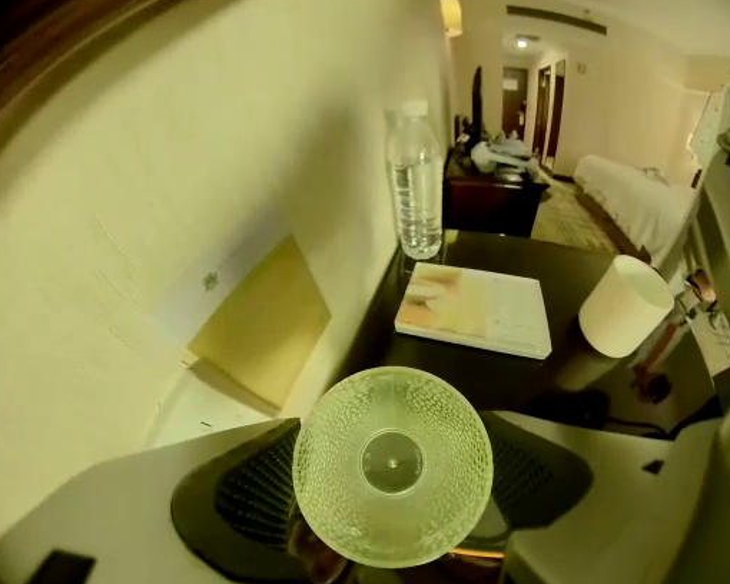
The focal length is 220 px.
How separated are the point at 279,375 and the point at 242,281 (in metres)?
0.08

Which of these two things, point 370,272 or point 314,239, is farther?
point 370,272

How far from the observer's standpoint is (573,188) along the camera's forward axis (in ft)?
6.98

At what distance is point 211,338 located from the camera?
10.3 centimetres

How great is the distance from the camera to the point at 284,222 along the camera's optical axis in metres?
0.15

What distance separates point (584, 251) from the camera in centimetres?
29.9

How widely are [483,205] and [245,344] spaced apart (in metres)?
1.14

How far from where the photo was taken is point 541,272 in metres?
0.28

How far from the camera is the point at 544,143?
2571mm

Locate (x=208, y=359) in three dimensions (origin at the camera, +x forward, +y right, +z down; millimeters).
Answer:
(101, -85, 35)

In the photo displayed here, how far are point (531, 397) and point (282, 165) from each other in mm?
294

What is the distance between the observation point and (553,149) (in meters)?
2.39

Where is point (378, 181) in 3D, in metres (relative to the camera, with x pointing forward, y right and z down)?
(0.279, 0.016, -0.151)

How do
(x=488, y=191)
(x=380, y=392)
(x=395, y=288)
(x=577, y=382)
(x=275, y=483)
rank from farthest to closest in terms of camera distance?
(x=488, y=191) → (x=395, y=288) → (x=577, y=382) → (x=380, y=392) → (x=275, y=483)

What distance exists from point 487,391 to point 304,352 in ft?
0.59

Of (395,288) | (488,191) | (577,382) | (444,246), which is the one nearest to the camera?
(577,382)

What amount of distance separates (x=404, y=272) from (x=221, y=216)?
0.874 ft

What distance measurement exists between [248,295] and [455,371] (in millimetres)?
202

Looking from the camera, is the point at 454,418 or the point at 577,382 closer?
the point at 454,418

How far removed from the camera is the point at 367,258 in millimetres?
277

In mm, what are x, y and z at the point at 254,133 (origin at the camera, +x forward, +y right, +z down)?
(109, -67, -95)

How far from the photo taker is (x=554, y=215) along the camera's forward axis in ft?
5.49

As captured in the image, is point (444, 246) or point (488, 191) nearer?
point (444, 246)
